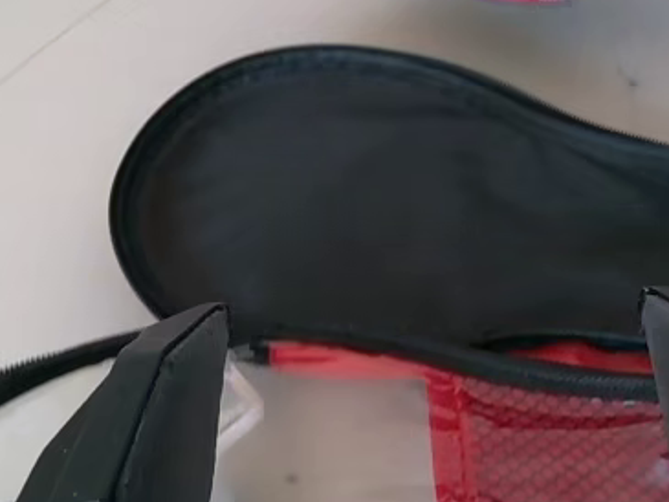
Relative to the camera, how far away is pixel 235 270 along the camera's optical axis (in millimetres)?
272

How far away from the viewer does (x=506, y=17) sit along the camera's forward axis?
1.373ft

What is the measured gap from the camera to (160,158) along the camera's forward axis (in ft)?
1.042

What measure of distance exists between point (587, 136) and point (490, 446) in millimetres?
149

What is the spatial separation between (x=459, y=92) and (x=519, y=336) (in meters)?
0.136

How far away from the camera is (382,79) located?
33.8cm

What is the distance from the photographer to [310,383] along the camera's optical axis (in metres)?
0.243

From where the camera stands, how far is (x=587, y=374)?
0.198 m

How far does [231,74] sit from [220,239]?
9.9 cm

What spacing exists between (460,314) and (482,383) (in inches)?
1.60

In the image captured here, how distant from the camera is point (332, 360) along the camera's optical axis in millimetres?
225

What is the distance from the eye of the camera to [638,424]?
8.28 inches

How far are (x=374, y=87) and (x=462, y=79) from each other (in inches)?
1.58

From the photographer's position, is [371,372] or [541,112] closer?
[371,372]

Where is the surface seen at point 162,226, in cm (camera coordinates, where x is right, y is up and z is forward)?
(-6.7, 0.9, 29.0)

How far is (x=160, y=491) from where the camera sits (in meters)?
0.088

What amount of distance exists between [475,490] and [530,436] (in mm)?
24

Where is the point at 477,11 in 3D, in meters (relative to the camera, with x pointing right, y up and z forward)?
(0.084, 0.140, 0.428)

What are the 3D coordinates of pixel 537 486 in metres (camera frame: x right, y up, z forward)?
(0.059, -0.068, 0.203)
